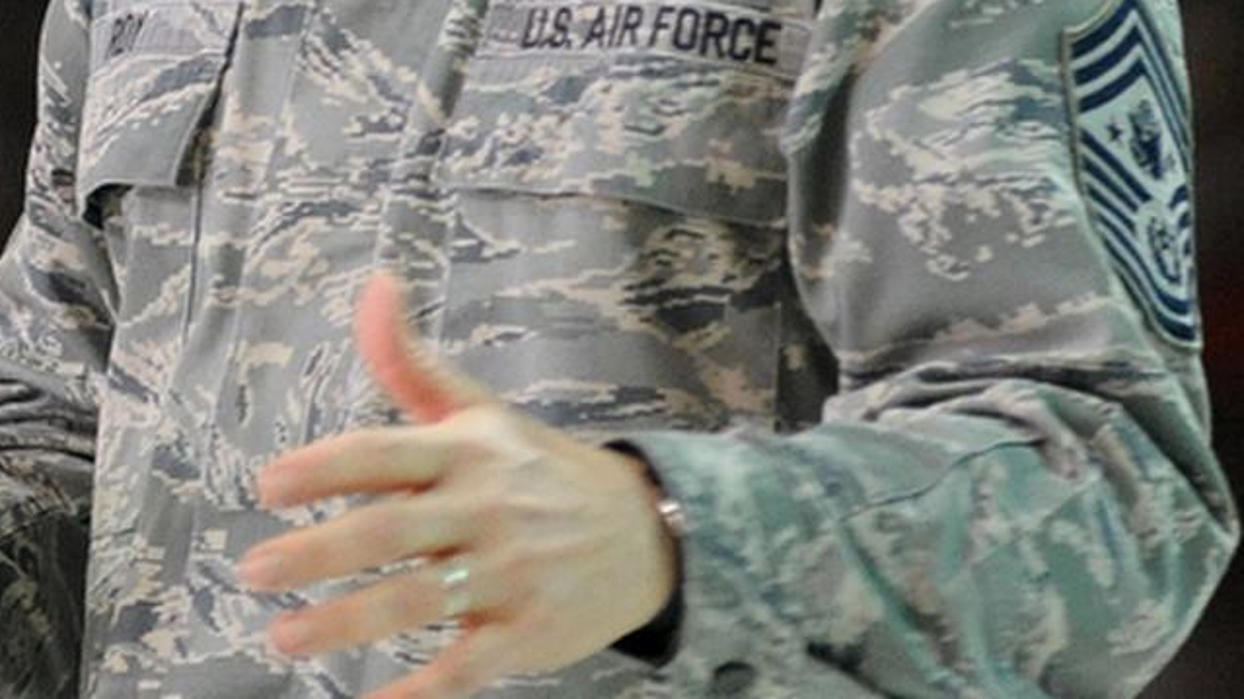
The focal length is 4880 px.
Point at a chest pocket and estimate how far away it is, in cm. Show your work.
Location: (616, 240)
Edges: (581, 57), (655, 423)
Size in the image = √((655 − 581)² + (423 − 57)²) = 373 px
Real size ≈ 15.0 cm
Depth = focal length × real size / size in the image = 4880 × 15.0 / 373 = 196.2 cm
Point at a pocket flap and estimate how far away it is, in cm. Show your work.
Location: (623, 133)
Edges: (452, 117), (779, 145)
Size in the image = √((779 − 452)² + (145 − 117)²) = 328 px
Real size ≈ 13.2 cm
Depth = focal length × real size / size in the image = 4880 × 13.2 / 328 = 196.4 cm
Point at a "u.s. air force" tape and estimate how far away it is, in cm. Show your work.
Location: (651, 32)
Edges: (487, 24), (806, 39)
Size in the image = √((806 − 487)² + (39 − 24)²) = 319 px
Real size ≈ 12.9 cm
Depth = focal length × real size / size in the image = 4880 × 12.9 / 319 = 197.3 cm
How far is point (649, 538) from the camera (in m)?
1.773
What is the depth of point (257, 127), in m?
2.107
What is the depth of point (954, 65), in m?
1.884
